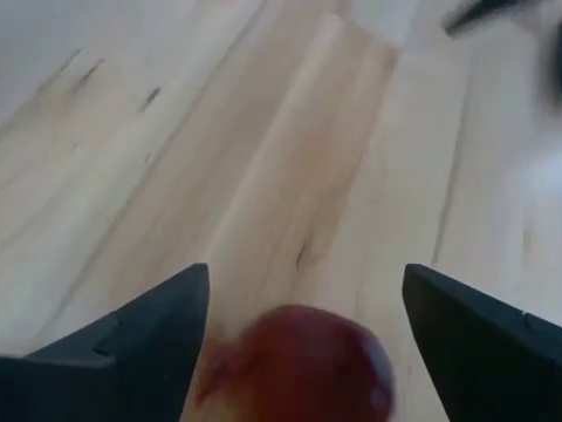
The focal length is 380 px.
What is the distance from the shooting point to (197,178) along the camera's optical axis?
150 mm

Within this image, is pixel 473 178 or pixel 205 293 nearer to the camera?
pixel 205 293

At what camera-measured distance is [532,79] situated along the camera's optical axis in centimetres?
23.3

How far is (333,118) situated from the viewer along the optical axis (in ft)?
0.590

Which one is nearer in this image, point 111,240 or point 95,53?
point 111,240

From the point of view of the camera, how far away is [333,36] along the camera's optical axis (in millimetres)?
203

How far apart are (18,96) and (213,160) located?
3.07 inches

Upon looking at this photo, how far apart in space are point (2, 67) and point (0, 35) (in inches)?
0.66

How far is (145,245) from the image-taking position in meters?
0.135

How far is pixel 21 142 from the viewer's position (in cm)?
13.8

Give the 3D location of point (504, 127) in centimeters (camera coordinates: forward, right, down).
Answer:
(20.8, 12.3, -4.6)

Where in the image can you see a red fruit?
(300, 360)

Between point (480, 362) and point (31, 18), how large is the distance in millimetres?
203

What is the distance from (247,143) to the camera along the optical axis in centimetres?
16.2

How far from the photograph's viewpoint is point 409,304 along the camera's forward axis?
10.3 cm

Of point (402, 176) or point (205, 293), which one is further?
point (402, 176)

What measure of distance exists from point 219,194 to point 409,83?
0.404 ft

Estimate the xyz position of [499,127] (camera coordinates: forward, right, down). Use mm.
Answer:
(208, 120, -46)
